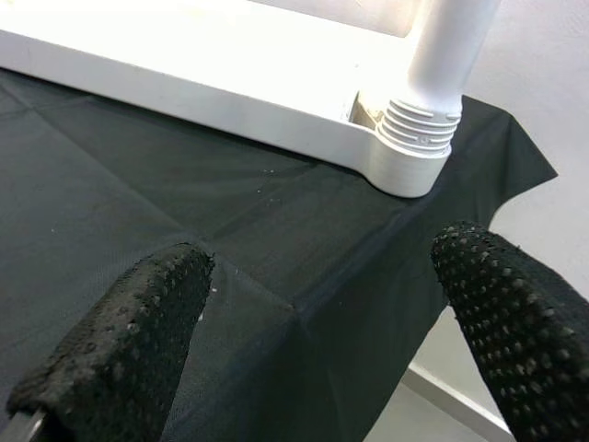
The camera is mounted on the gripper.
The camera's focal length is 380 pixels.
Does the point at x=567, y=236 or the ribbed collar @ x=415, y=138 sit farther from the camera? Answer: The point at x=567, y=236
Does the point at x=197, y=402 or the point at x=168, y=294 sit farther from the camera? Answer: The point at x=197, y=402
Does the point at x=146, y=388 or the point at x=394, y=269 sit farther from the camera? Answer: The point at x=394, y=269
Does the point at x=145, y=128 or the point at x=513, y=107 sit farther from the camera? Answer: The point at x=513, y=107
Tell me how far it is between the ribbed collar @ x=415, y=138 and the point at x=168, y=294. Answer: About 23.0 centimetres
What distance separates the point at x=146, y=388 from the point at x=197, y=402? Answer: About 10.1 centimetres
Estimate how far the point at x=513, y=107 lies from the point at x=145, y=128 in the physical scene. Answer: About 49.3 centimetres
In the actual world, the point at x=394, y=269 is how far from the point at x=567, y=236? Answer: About 45.4 centimetres
